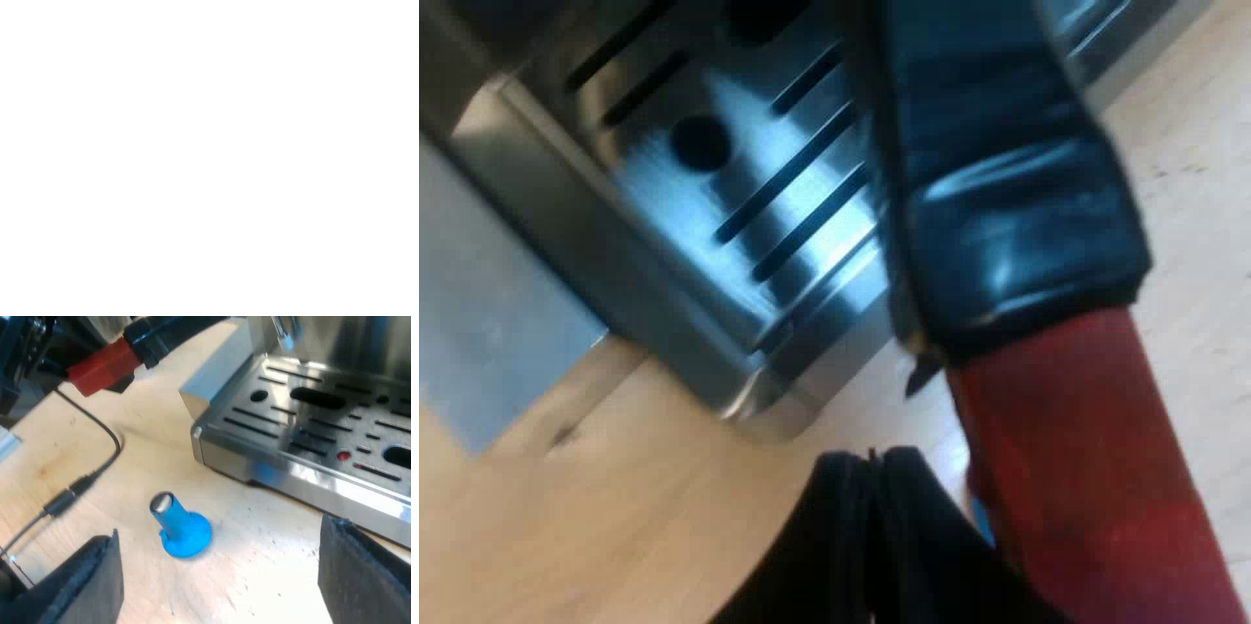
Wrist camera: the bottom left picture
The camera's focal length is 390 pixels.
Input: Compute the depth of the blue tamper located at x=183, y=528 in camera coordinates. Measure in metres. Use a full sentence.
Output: The blue tamper located at x=183, y=528 lies at roughly 0.354 metres from the camera.
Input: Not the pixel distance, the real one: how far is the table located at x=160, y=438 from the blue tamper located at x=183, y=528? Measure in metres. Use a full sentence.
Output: The direct distance between the table located at x=160, y=438 and the blue tamper located at x=183, y=528 works out to 0.194 metres.
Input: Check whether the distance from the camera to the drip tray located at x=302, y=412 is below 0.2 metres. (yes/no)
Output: no
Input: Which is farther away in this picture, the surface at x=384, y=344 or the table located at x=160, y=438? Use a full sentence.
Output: Depth comparison of the surface at x=384, y=344 and the table located at x=160, y=438: the farther is the table located at x=160, y=438.
